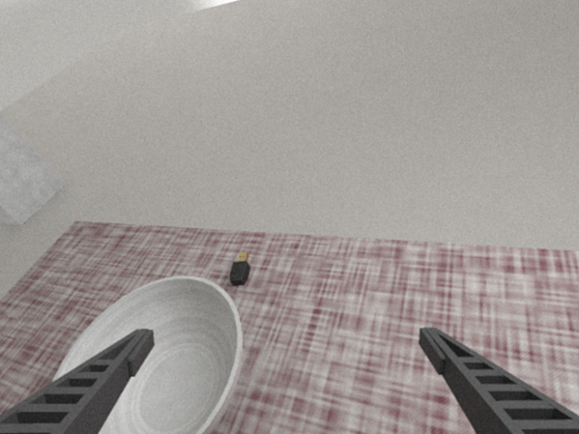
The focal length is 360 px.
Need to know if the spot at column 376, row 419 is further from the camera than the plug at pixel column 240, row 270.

No.

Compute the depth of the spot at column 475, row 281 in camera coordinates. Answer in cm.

26.7 centimetres.

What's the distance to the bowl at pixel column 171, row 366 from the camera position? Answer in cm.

28.7 centimetres.

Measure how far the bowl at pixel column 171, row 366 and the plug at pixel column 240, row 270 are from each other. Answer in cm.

9.5 centimetres.

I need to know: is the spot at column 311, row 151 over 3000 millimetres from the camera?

No.

